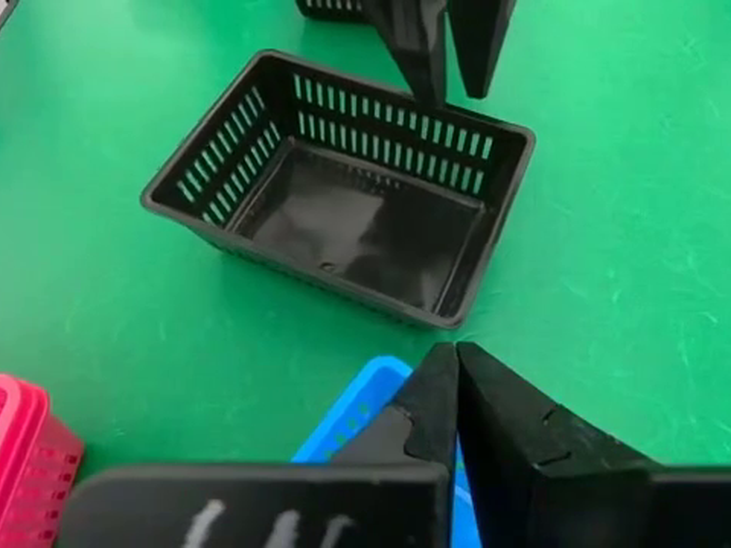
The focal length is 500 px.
What's the depth to the point at x=392, y=160?
1) 46 cm
2) 17 cm
3) 28 cm
4) 76 cm
=> 3
What is the direct line distance between the point at x=555, y=166 and the point at x=73, y=463?
1) 28 cm
2) 19 cm
3) 41 cm
=> 1
The black basket at x=351, y=181: less than 40 cm from camera?
1) Yes
2) No
=> 1
Distance of the point at x=532, y=413 from the lens?
1) 11 cm
2) 7 cm
=> 2
Camera distance of the point at x=290, y=305?
1) 38 cm
2) 11 cm
3) 17 cm
4) 25 cm
=> 4
